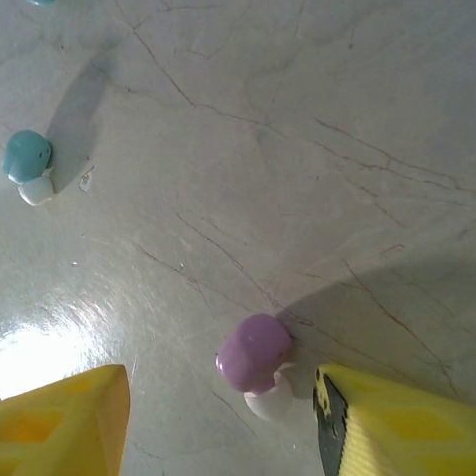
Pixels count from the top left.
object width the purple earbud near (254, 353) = 0.7 inches
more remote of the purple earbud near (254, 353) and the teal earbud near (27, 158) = the teal earbud
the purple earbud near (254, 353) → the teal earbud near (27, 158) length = 4.2 inches
